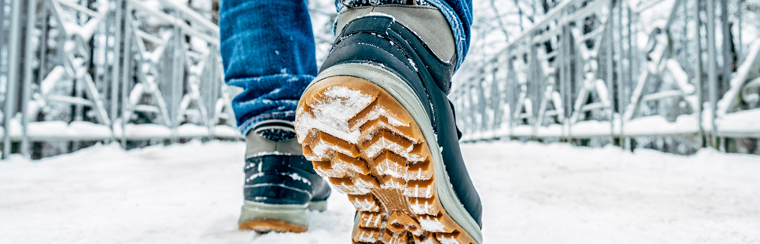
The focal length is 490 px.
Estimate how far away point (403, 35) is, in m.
0.461
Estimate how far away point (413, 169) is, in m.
0.403
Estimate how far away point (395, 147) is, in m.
0.394
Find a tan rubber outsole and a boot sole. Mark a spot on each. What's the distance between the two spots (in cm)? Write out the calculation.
Tan rubber outsole: at (271, 225), depth ≈ 55.3 cm
Boot sole: at (276, 216), depth ≈ 55.4 cm
Difference across the image ≈ 1.1 cm
Depth difference = 55.4 - 55.3 = 0.1 cm
Total distance = √(difference across the image² + depth difference²) = √(1.1² + 0.1²) = 1.1 cm
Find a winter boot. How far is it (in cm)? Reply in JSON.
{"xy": [279, 181], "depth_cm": 56.7}
